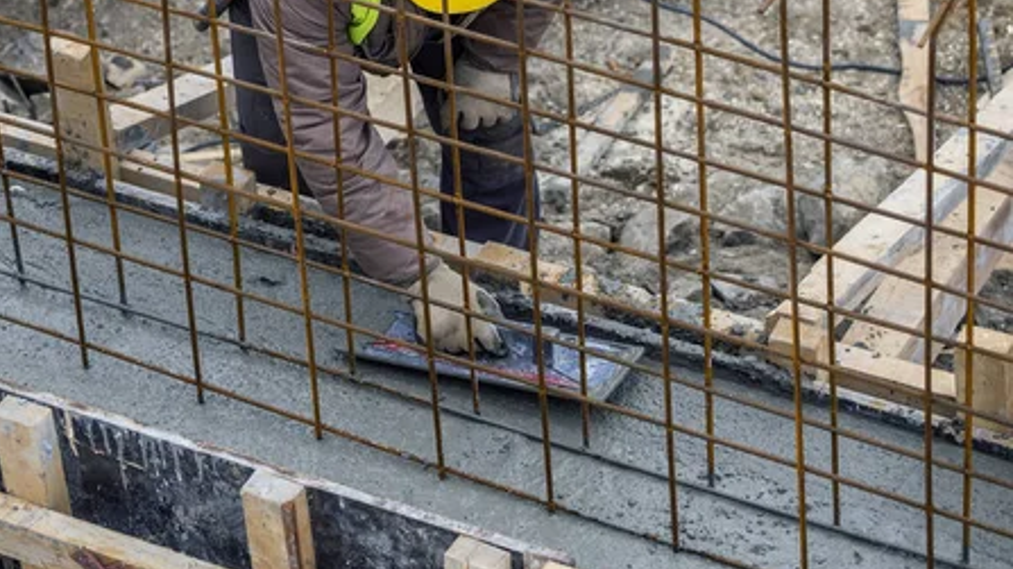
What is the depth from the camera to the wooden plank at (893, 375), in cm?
923.4
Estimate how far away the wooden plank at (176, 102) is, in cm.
1276.6
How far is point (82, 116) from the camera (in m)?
10.273
